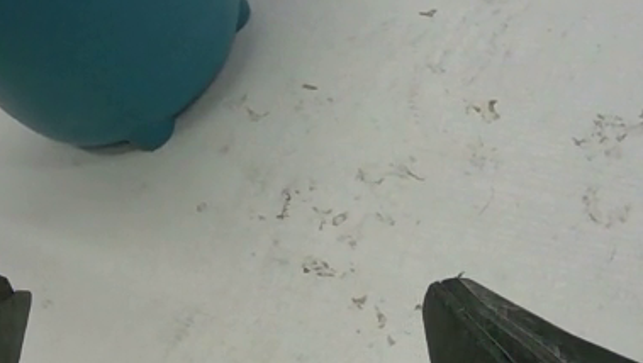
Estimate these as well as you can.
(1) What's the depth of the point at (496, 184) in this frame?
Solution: 411 millimeters
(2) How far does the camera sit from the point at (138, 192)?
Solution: 511 millimeters
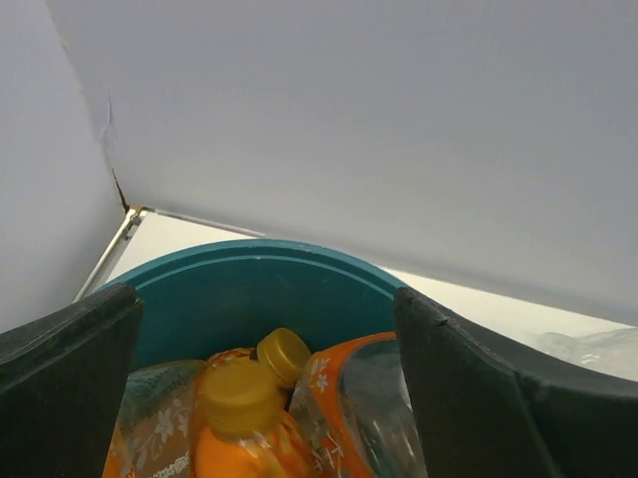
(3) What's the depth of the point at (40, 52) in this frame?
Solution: 393 millimeters
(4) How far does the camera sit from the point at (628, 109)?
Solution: 367 millimeters
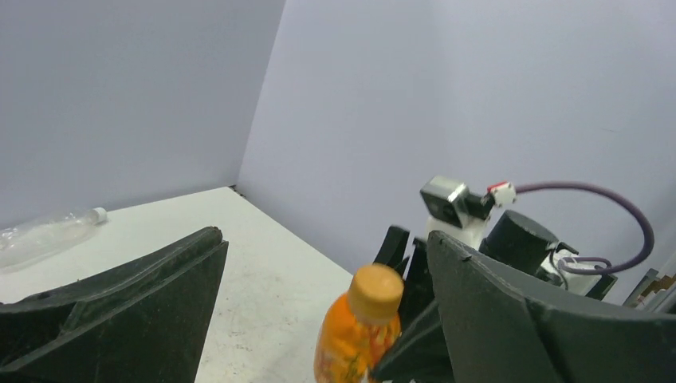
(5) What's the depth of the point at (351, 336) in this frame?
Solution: 258 millimeters
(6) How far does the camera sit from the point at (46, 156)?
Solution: 631 millimeters
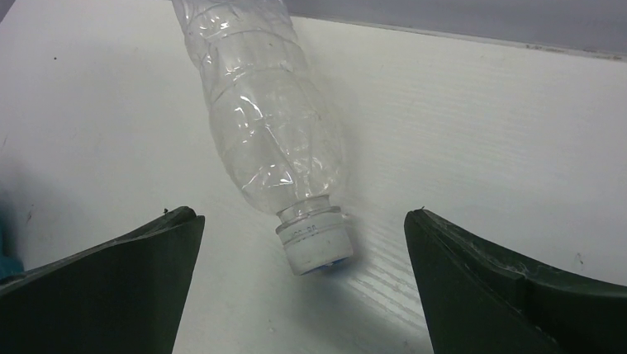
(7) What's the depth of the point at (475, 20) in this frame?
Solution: 187 millimeters
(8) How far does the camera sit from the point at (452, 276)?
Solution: 106 millimeters
